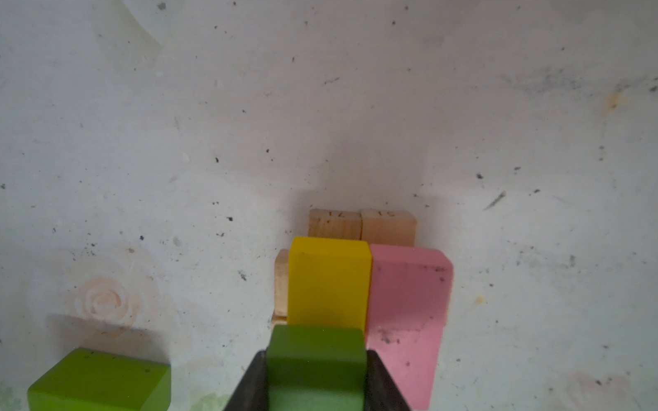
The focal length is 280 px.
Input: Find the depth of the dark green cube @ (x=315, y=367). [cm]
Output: Roughly 8.2 cm from the viewpoint.
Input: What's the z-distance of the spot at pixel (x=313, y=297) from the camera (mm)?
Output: About 102 mm from the camera.
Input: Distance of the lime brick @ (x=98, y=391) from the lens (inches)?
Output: Depth: 5.6 in.
